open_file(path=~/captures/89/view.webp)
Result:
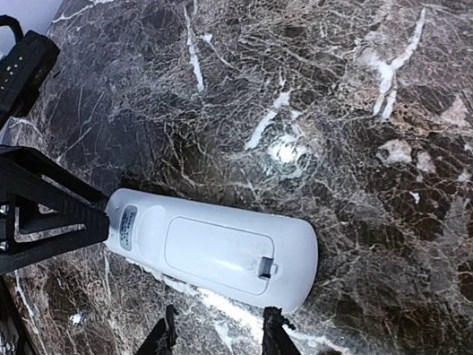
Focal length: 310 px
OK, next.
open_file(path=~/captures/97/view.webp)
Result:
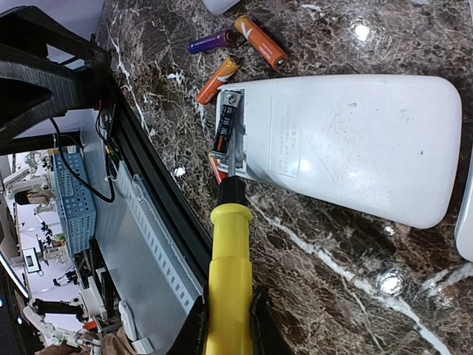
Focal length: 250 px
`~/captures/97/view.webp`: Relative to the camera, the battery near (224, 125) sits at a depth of 140 mm.
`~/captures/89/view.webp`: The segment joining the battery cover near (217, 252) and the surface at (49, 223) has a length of 128 mm.
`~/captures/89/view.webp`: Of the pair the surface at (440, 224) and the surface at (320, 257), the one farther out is the surface at (320, 257).
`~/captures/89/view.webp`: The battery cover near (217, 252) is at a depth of 142 mm.
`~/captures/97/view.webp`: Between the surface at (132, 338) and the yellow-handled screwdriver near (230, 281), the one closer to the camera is the yellow-handled screwdriver near (230, 281).
